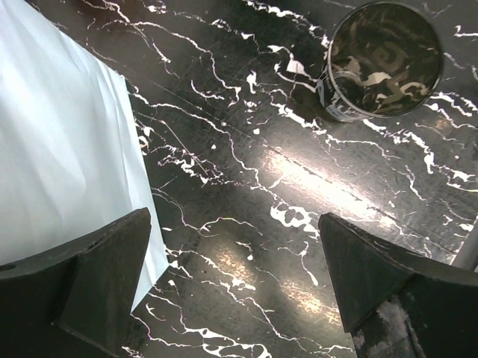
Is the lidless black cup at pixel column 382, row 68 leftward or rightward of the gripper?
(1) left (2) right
(2)

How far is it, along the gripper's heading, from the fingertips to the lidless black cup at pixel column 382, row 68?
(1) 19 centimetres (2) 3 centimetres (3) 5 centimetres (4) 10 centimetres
(1)

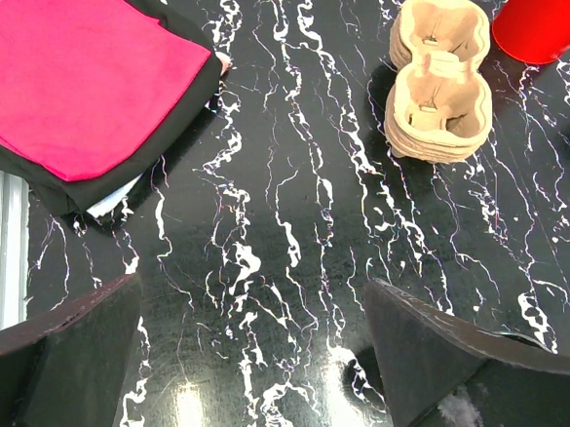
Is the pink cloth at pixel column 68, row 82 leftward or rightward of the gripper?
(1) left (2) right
(1)

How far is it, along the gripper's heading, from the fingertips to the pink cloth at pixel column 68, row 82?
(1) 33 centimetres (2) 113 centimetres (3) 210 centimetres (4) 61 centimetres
(1)

